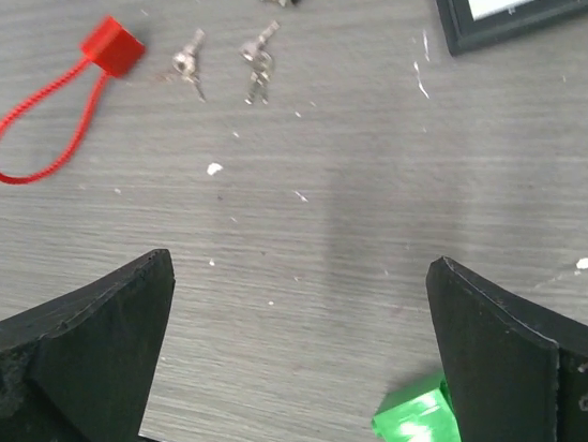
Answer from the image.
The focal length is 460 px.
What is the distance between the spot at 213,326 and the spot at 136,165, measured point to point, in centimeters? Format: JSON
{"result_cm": 12.8}
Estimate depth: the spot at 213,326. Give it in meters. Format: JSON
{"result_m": 0.310}
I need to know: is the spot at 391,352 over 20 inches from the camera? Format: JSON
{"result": false}
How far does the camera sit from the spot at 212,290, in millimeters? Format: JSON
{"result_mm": 311}
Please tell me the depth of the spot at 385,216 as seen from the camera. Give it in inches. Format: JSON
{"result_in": 10.6}
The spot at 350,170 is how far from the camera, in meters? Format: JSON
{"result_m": 0.276}
